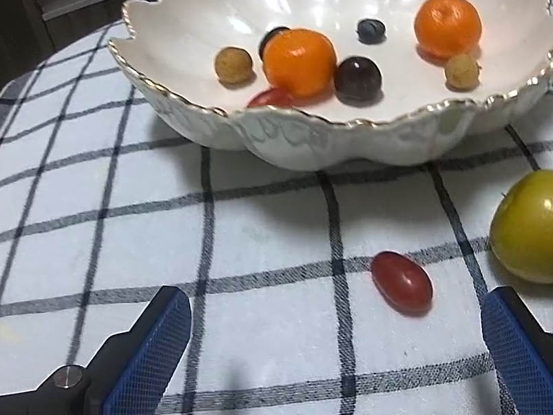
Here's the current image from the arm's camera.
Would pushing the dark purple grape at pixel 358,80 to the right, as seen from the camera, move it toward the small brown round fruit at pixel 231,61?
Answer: No
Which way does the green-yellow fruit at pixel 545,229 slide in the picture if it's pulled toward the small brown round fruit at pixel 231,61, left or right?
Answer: Left
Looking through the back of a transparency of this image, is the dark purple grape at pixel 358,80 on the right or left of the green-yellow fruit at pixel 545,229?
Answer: Right
